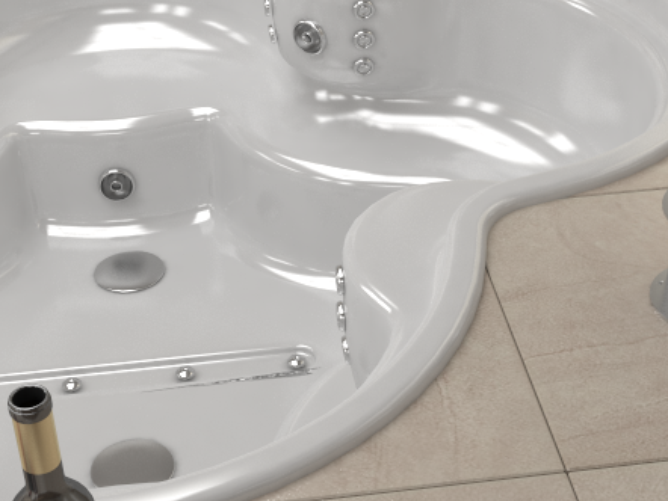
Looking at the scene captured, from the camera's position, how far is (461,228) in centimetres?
169

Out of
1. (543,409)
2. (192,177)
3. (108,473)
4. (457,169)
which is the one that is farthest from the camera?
(192,177)

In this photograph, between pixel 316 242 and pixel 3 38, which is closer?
pixel 316 242

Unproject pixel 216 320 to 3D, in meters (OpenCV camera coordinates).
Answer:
(-0.23, 0.14, 2.62)

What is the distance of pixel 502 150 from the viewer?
8.59 feet

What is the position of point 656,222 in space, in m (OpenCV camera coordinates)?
(0.42, -0.04, 1.73)

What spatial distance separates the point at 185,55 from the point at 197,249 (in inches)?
18.8

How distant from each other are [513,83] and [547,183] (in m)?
0.86

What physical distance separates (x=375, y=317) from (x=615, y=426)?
0.39 metres

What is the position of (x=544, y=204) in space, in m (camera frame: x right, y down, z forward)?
(0.28, -0.06, 1.77)

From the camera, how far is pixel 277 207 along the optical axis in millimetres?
2705

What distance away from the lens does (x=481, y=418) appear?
4.68ft

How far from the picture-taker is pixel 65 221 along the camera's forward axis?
2.88 m

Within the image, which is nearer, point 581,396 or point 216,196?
point 581,396

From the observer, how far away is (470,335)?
1545 mm

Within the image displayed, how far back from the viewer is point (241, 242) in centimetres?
281

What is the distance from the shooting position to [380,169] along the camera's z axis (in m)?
2.60

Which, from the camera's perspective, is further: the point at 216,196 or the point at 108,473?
the point at 216,196

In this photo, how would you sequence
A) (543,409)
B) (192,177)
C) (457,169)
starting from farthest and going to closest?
(192,177)
(457,169)
(543,409)

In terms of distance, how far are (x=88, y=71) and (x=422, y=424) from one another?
1.77m

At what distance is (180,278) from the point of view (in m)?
2.74

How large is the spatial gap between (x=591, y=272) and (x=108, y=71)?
5.30 ft

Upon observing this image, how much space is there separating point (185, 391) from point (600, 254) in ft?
3.34
